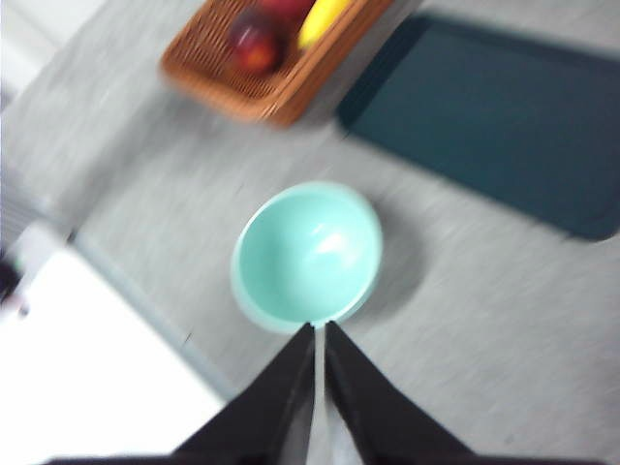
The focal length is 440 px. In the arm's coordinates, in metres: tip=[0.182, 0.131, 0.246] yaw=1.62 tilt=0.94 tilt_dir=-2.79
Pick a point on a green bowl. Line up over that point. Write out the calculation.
Green bowl: at (307, 255)
Going straight down, the gripper lands at: (439, 421)
Error right in the image ≈ -0.092 m
Error up in the image ≈ 0.135 m
Image right, in the arm's axes = (cos(yaw), sin(yaw)) = (cos(1.62), sin(1.62)) = (-0.049, 0.999)
Image up, in the arm's axes = (-sin(yaw), cos(yaw)) = (-0.999, -0.049)
Move = error right × image right + error up × image up = -0.092 × (-0.049, 0.999) + 0.135 × (-0.999, -0.049) = (-0.130, -0.099) m
Goal = tip + move = (0.182, 0.131) + (-0.130, -0.099) = (0.052, 0.032) m
Length of the move = √((-0.130)² + (-0.099)²) = 0.163 m
Lined up to begin with (within 0.02 m)? 0.163 ≥ 0.02, so no
